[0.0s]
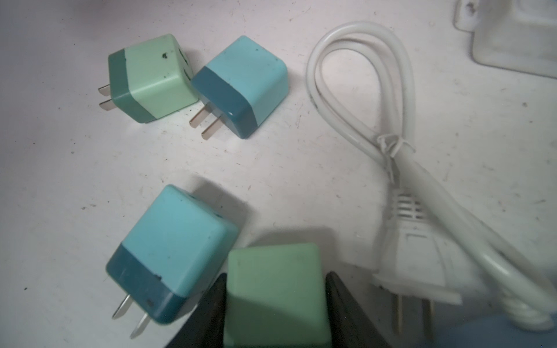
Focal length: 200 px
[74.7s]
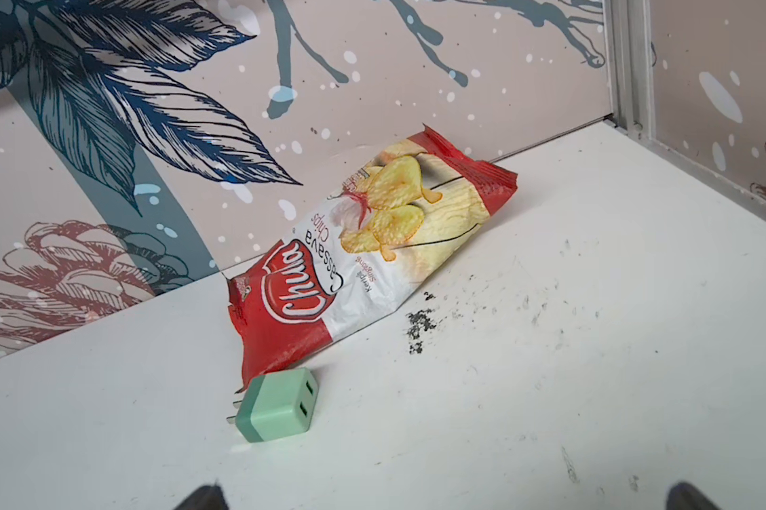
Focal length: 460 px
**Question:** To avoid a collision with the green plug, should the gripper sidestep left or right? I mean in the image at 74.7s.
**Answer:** right

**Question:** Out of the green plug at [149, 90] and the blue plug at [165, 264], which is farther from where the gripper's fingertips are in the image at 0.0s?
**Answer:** green plug

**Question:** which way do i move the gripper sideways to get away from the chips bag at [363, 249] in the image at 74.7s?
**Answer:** right

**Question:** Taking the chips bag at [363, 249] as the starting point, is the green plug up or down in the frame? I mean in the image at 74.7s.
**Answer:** down

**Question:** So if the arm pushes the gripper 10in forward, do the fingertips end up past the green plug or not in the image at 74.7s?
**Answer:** Yes

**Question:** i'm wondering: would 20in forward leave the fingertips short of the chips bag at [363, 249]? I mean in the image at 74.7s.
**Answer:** No

